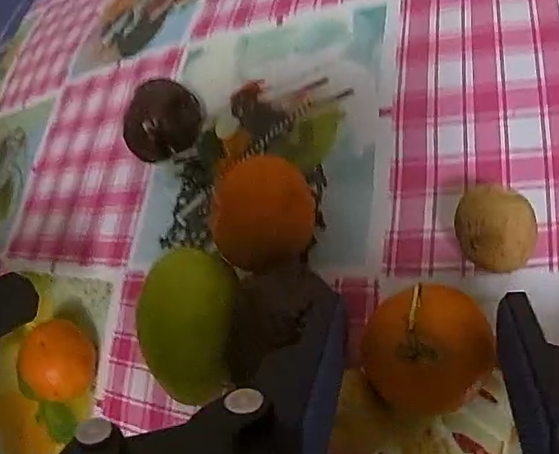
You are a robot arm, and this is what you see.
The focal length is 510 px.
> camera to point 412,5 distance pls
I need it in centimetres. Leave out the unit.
19.0
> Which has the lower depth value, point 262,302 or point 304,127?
point 262,302
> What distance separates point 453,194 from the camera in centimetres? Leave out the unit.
15.7
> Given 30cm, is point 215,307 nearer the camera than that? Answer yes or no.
Yes
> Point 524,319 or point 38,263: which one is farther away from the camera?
point 38,263
